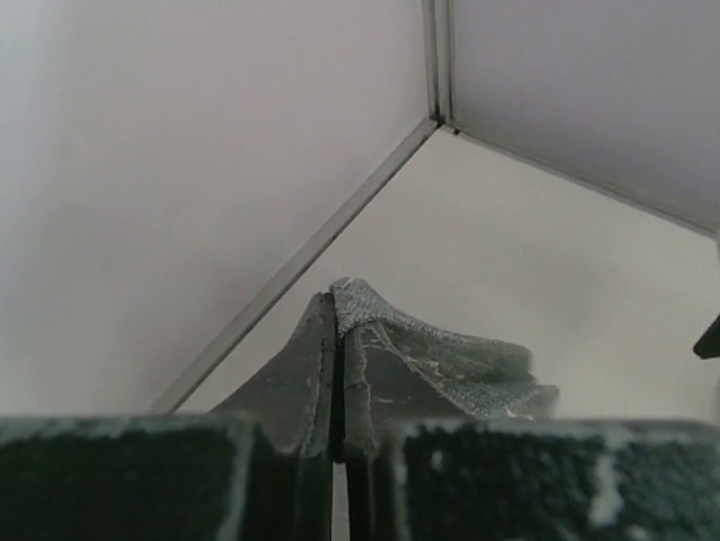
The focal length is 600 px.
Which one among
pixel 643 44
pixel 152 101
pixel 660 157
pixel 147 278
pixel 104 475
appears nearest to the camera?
pixel 104 475

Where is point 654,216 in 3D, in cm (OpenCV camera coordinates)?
(35.1, -6.5, 71.8)

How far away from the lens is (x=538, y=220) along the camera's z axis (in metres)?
0.739

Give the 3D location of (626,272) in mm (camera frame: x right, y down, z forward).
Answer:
(300, 1, 682)

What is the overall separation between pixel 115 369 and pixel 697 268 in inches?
24.90

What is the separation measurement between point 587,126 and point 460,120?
0.195 m

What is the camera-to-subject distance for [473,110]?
862 millimetres

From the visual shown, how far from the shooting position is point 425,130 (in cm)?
86.8

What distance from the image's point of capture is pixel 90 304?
0.541 m

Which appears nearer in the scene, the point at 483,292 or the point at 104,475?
the point at 104,475

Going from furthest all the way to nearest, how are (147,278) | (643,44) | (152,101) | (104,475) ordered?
(643,44), (147,278), (152,101), (104,475)

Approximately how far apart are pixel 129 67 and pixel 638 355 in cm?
55.3

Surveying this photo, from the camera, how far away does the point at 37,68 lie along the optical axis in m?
0.406

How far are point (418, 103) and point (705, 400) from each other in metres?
0.510

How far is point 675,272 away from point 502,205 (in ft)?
0.691

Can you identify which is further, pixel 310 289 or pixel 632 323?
pixel 310 289

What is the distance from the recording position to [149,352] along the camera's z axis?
63.4 centimetres

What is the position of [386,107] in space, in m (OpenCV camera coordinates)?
(0.034, -0.215, 0.786)

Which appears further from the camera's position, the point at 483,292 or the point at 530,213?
the point at 530,213

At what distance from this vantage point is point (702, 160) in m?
0.696

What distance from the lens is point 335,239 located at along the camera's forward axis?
774 mm

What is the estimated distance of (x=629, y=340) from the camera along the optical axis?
2.088ft

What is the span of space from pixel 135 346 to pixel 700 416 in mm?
557
